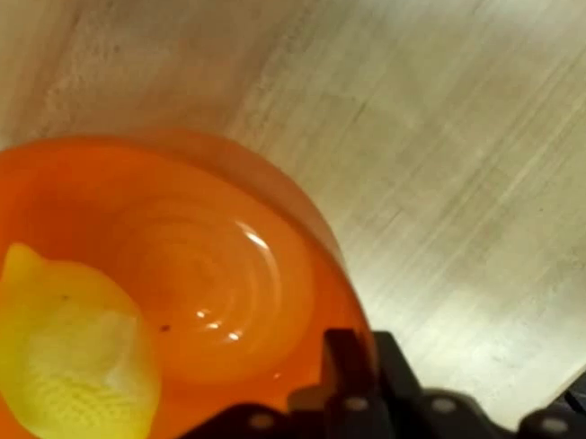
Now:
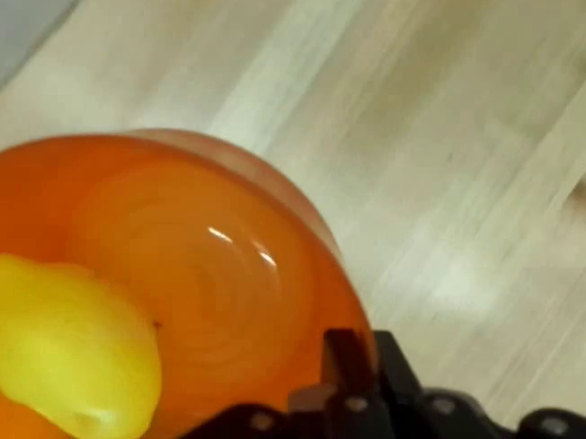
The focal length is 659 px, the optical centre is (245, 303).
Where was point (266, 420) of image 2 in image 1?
on the gripper
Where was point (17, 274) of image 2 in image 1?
moved
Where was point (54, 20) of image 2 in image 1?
out of view
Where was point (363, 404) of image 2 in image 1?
on the gripper
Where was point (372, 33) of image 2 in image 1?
out of view
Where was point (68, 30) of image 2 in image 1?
out of view
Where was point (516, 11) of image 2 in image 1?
out of view
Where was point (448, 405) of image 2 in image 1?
on the gripper
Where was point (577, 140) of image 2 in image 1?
out of view
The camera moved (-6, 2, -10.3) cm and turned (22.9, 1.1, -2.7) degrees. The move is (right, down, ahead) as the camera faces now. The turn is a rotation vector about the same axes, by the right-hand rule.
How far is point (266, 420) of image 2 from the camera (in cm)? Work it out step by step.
Match in image 1: it moves with the camera, so can't triangulate
Estimated depth ≈ 11.8 cm
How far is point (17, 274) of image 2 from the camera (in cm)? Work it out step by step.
Match in image 1: it moved, so can't triangulate
Estimated depth ≈ 19.0 cm
